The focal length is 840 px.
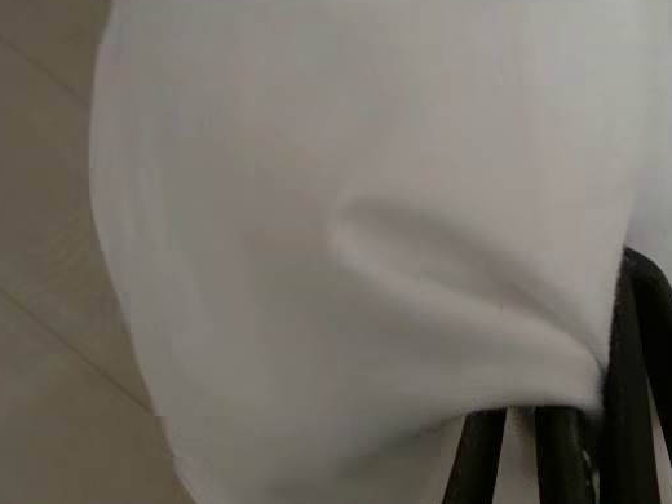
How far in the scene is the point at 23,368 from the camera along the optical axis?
0.828 metres

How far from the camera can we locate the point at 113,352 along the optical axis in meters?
0.830

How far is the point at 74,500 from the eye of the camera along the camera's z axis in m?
0.788

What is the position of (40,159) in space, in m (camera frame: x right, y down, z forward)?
(-0.283, -0.089, 0.912)

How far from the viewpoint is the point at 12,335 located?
0.840 meters

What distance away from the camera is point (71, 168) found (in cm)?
89.9

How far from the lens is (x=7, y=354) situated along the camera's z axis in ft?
2.731

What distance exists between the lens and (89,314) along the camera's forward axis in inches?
33.40

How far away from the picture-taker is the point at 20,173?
90.5 cm

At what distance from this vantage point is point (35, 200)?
894 mm

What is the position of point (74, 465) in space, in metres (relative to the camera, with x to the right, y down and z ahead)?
(-0.227, 0.193, 0.795)
